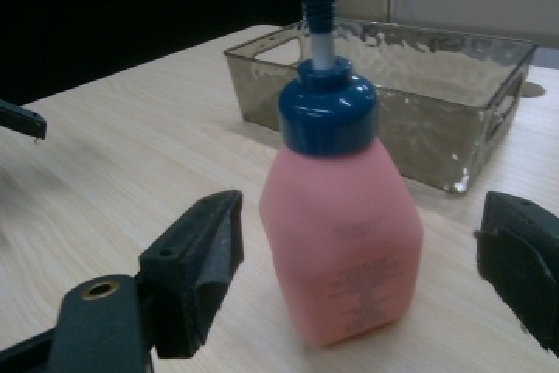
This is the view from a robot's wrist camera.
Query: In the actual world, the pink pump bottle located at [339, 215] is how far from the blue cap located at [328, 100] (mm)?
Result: 43 mm
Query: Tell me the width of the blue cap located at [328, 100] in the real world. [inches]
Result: 1.4 in
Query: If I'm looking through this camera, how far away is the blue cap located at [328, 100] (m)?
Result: 0.115 m
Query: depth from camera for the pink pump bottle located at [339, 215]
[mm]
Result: 128 mm
